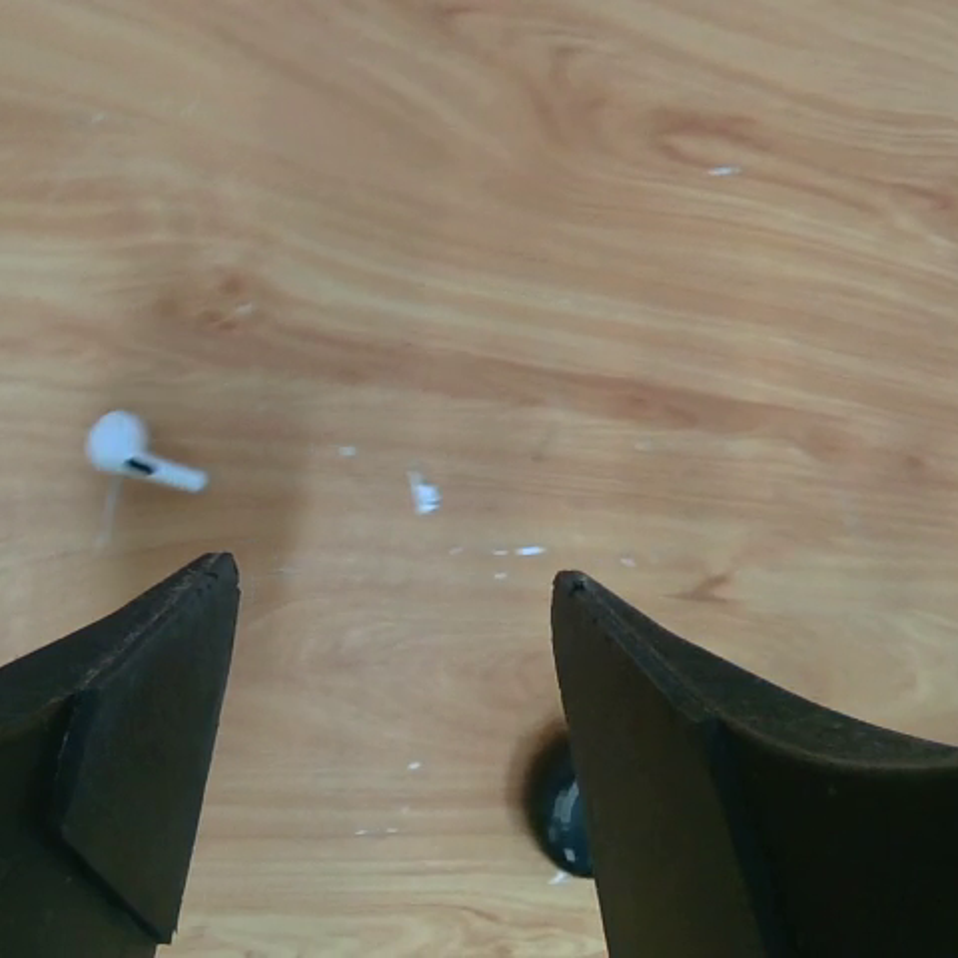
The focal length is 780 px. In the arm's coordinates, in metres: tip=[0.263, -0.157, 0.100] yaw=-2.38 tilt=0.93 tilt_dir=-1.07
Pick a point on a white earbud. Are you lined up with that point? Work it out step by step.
White earbud: at (120, 438)
Going straight down, the gripper lands at: (294, 549)
Offset right in the image ≈ -0.050 m
Offset up in the image ≈ 0.030 m
Image right, in the arm's axes = (cos(yaw), sin(yaw)) = (cos(-2.38), sin(-2.38)) = (-0.724, -0.690)
Image up, in the arm's axes = (-sin(yaw), cos(yaw)) = (0.690, -0.724)
Move = offset right * image right + offset up * image up = -0.050 * (-0.724, -0.690) + 0.030 * (0.690, -0.724) = (0.057, 0.013) m
Goal = tip + move = (0.263, -0.157) + (0.057, 0.013) = (0.320, -0.144) m
Length of the move = sqrt(0.057^2 + 0.013^2) = 0.058 m
Lined up (within 0.02 m)? 0.058 >= 0.02, so no
